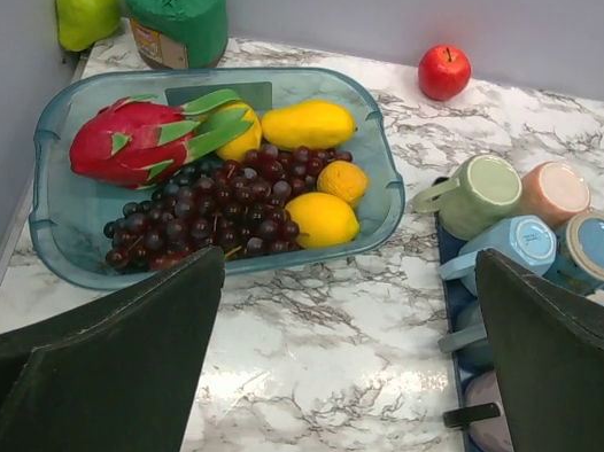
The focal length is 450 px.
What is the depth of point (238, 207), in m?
0.459
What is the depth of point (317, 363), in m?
0.485
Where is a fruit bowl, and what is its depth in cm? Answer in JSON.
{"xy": [74, 207], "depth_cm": 45.2}
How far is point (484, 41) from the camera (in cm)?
69.0
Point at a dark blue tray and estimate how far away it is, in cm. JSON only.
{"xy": [457, 296], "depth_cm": 55.7}
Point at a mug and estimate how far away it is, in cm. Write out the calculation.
Position in the image: (480, 195)
Edge pixels: (439, 220), (514, 169)
Size in pixels = √((514 - 439)² + (220 - 169)²) = 91 px
Real size ≈ 11.4 cm
Distance = focal length · real size / size in pixels = 450 · 11.4 / 91 = 56.4 cm
